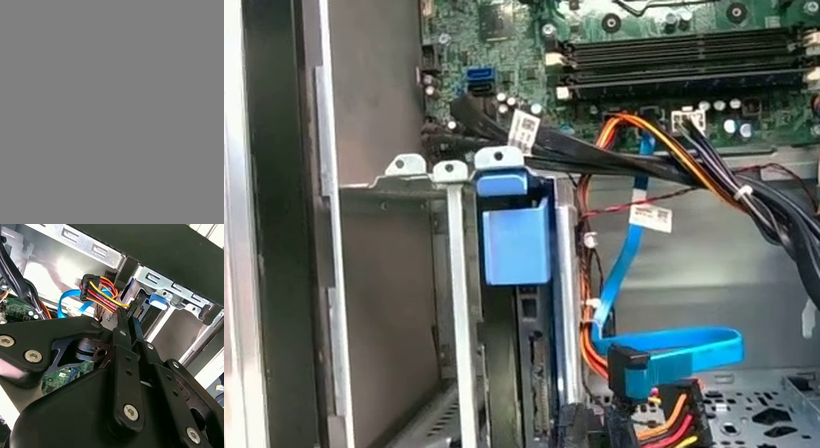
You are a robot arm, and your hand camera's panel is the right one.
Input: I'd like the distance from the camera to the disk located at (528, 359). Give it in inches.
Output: 7.4
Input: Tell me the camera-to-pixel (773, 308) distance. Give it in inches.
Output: 12.4
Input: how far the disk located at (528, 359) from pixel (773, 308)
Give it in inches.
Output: 8.0
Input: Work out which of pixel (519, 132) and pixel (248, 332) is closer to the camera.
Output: pixel (519, 132)
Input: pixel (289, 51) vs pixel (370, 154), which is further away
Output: pixel (370, 154)
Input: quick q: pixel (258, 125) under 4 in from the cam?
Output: No
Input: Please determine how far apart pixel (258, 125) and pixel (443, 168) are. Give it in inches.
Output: 2.5
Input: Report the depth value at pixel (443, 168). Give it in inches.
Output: 7.3
